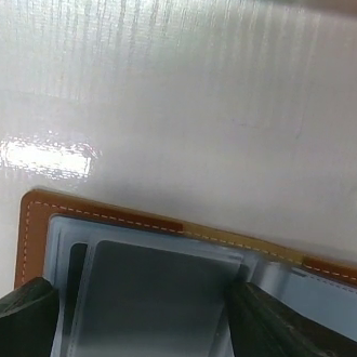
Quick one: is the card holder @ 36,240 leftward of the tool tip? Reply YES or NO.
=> YES.
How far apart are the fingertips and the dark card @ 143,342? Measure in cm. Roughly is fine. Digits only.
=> 2
